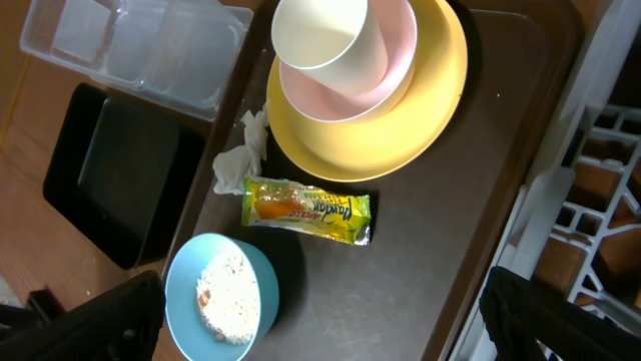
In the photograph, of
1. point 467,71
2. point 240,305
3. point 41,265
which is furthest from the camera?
point 41,265

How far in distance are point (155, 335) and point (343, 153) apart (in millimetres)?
229

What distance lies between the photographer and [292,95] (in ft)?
0.905

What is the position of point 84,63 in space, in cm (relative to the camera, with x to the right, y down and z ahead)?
(-35.9, -17.8, 49.6)

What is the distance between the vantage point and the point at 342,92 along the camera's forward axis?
0.847 feet

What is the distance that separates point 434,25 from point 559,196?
0.184 metres

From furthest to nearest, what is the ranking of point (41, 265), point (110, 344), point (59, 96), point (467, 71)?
point (59, 96) > point (41, 265) > point (467, 71) > point (110, 344)

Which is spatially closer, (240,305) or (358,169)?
(358,169)

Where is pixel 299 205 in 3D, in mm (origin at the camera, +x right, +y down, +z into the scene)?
(-16, 24, 307)

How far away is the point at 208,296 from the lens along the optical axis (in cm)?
34.1

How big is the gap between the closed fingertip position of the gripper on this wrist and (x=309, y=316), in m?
0.221

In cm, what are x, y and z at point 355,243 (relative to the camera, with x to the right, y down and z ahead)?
(3.2, 5.5, 27.9)

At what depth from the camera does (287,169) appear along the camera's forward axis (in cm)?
32.6

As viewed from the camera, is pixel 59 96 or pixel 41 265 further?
pixel 59 96

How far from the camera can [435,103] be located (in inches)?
10.31

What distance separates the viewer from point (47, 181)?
491 mm

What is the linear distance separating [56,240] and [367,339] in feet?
1.790

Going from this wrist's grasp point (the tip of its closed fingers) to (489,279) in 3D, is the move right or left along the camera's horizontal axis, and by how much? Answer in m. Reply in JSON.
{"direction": "right", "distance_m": 0.050}

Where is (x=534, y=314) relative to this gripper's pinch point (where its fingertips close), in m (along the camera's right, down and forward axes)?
(0.049, -0.004, -0.022)

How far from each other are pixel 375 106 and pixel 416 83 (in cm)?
5.4

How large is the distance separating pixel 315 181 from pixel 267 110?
85 millimetres

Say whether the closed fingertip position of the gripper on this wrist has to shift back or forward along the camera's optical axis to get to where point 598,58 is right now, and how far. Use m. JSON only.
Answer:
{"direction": "forward", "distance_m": 0.049}

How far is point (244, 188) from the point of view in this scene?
0.327 m

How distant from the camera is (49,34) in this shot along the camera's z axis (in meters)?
0.461

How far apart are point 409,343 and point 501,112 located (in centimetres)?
19.0

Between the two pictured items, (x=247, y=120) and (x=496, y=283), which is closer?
(x=496, y=283)

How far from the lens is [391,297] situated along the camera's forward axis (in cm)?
26.4
